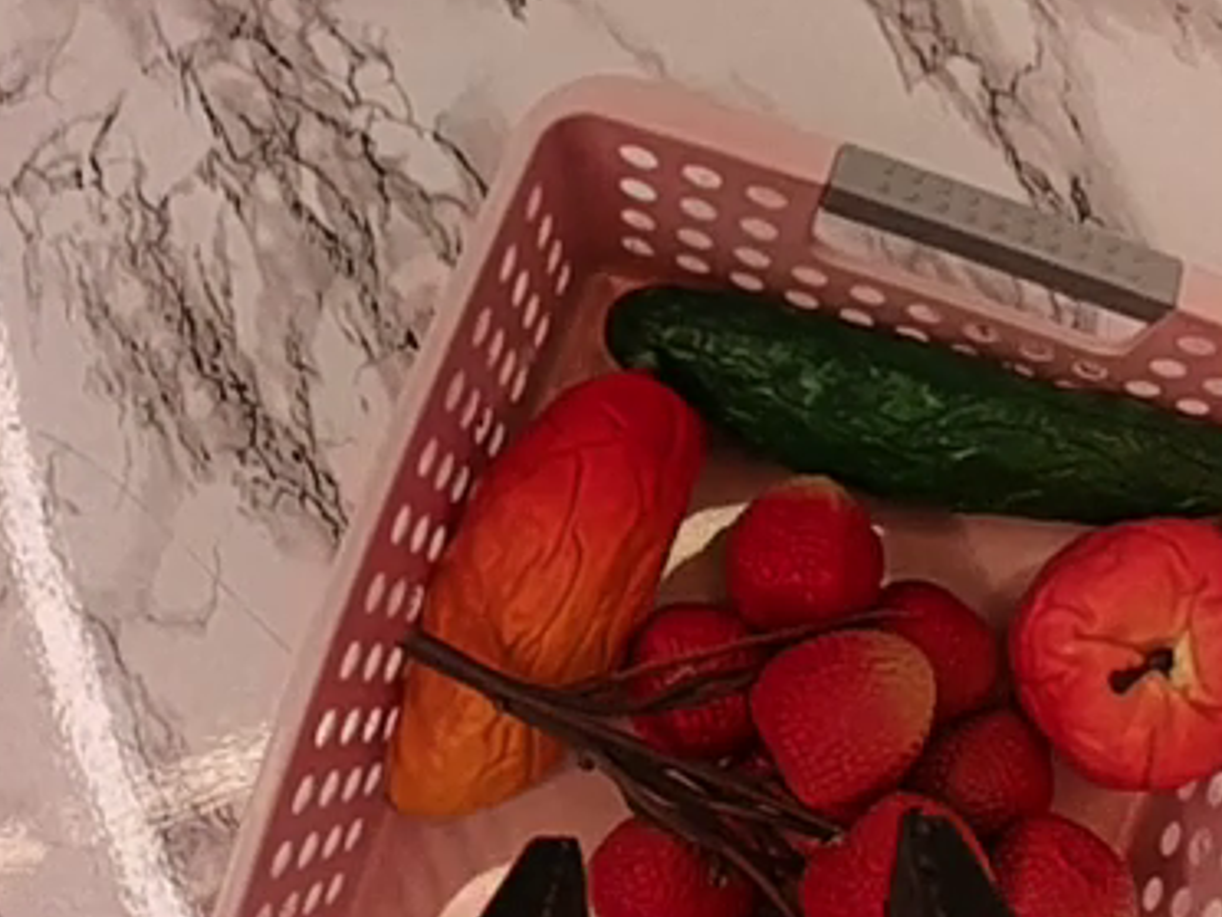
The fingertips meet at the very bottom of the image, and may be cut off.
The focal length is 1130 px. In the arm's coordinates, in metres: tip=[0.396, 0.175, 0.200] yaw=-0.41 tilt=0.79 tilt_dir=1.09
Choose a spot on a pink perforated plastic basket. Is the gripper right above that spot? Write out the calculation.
Pink perforated plastic basket: at (632, 182)
Going straight down, the gripper lands at: (671, 770)
Gap right in the image ~ -0.009 m
Gap up in the image ~ 0.130 m
Image right, in the arm's axes = (cos(yaw), sin(yaw)) = (cos(-0.41), sin(-0.41)) = (0.917, -0.399)
Image up, in the arm's axes = (-sin(yaw), cos(yaw)) = (0.399, 0.917)
Move = gap right * image right + gap up * image up = -0.009 * (0.917, -0.399) + 0.130 * (0.399, 0.917) = (0.044, 0.123) m
Goal = tip + move = (0.396, 0.175) + (0.044, 0.123) = (0.440, 0.298) m
Distance to move = sqrt(0.044**2 + 0.123**2) = 0.131 m
Lined up (within 0.02 m)? 0.131 >= 0.02, so no
